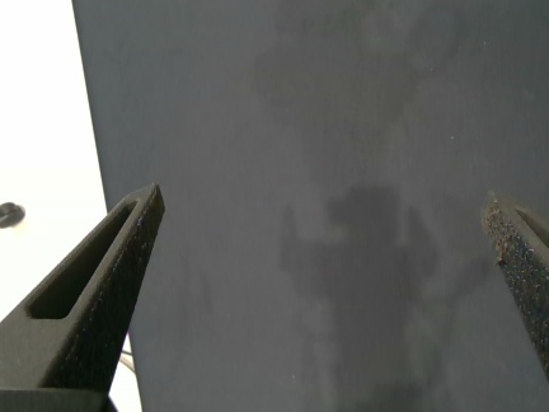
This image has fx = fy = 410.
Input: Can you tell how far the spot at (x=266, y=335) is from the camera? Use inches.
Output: approximately 14.9 in
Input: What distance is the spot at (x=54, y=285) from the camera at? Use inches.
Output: approximately 3.3 in
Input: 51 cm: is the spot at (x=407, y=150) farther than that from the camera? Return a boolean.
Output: false
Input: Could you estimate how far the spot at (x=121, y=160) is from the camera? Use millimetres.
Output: approximately 390 mm
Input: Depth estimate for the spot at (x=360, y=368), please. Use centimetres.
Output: approximately 36.3 cm
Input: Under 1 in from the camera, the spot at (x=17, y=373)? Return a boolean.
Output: false
